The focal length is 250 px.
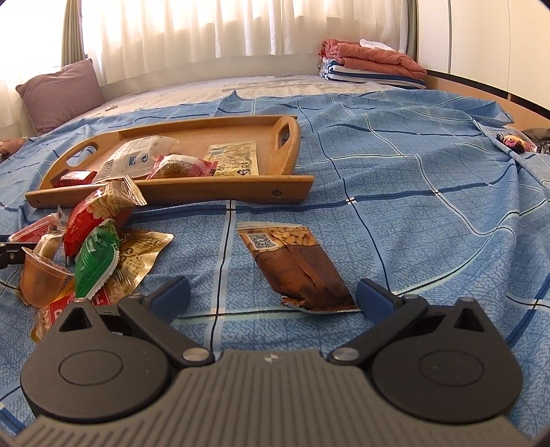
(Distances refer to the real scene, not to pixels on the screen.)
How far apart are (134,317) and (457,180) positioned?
0.338 m

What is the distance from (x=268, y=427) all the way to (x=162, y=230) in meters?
0.188

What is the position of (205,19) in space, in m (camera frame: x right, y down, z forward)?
(-0.410, -1.239, 1.194)

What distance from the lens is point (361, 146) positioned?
32.9 cm

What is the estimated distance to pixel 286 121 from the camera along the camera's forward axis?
1.169 ft

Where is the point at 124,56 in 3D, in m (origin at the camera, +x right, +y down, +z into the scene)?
(-1.001, -1.109, 1.272)

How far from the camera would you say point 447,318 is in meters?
0.063

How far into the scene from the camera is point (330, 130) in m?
0.364

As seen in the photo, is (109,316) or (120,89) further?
(120,89)

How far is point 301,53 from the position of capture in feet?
4.441

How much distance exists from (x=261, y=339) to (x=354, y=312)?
5.2cm

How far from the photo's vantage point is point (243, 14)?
1186 mm

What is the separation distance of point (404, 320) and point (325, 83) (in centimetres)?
121.3

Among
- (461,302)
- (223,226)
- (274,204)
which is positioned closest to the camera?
(461,302)

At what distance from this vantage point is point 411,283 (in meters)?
0.141

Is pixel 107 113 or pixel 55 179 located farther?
pixel 107 113

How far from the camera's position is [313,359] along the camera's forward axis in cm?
5.5

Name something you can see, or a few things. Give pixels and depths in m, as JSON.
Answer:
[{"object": "flat brown nut pouch", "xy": [295, 268], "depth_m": 0.140}, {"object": "pink-edged packet", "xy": [179, 167], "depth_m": 0.235}, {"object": "flat yellowish sachet", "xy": [233, 159], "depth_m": 0.279}]
